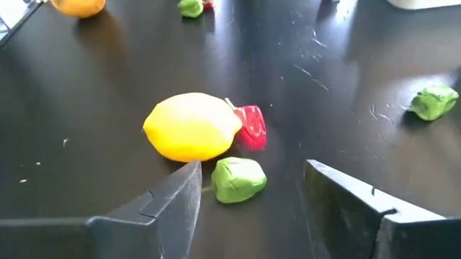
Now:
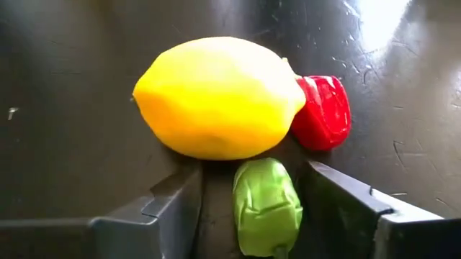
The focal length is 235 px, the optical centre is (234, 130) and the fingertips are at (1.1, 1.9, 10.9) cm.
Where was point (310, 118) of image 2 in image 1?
[244, 133]
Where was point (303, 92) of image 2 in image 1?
[238, 118]
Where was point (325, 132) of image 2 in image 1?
[252, 140]
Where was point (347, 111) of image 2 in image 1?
[264, 128]
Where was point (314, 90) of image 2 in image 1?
[244, 118]
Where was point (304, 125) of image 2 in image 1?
[241, 138]
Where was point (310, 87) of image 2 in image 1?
[242, 117]
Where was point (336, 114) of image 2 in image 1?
[257, 130]
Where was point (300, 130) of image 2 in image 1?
[240, 141]
